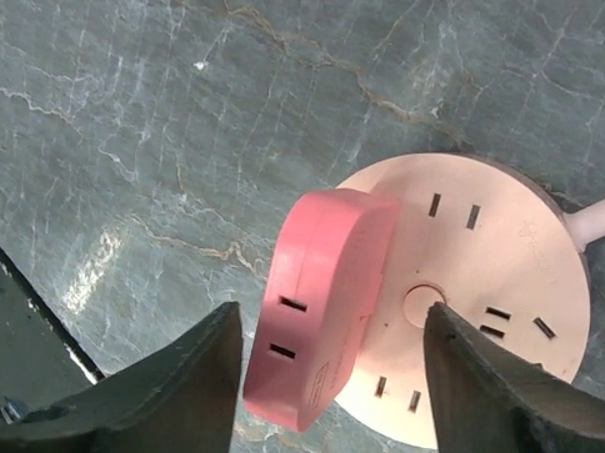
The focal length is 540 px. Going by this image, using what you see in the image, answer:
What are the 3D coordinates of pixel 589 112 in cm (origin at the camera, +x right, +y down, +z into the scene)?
(9.5, -3.7, 17.3)

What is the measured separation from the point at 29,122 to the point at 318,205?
0.22m

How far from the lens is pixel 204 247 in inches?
9.85

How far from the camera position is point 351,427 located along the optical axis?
22.5 centimetres

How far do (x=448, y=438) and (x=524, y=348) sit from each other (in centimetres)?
6.3

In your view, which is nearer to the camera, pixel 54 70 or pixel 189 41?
pixel 189 41

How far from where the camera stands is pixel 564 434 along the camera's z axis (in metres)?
0.06

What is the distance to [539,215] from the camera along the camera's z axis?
156 mm

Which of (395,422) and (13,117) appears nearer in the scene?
(395,422)

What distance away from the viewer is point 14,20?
0.948 feet

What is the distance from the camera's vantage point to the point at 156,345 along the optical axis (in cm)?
27.0

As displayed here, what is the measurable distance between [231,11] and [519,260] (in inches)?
6.07

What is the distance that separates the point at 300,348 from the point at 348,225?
0.107 feet

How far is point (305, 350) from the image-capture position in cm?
13.3

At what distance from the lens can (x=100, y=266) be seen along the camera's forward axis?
281mm

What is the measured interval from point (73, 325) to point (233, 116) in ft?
0.49

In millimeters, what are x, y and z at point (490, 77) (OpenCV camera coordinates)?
(66, -52, 186)

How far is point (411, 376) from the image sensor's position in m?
0.18

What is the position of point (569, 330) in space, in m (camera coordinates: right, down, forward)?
(0.080, 0.031, 0.155)

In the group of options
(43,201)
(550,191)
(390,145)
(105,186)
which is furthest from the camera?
(43,201)

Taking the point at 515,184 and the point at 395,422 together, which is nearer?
the point at 515,184

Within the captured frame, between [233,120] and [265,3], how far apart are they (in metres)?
0.05

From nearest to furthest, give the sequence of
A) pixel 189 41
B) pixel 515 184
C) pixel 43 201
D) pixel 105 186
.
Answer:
1. pixel 515 184
2. pixel 189 41
3. pixel 105 186
4. pixel 43 201
